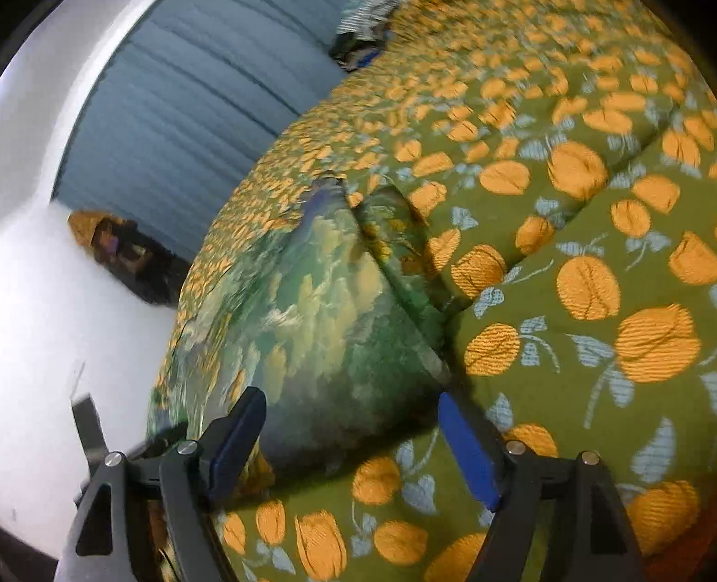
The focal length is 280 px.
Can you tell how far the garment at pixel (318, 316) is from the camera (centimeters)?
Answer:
roughly 15.1 cm
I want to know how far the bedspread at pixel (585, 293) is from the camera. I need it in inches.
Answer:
roughly 3.6 in
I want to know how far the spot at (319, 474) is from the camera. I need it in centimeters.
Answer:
roughly 14.1 cm
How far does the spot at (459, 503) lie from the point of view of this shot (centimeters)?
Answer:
roughly 8.7 cm
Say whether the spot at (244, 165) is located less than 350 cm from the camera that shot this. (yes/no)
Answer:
yes
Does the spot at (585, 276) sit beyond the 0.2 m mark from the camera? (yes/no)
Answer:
no
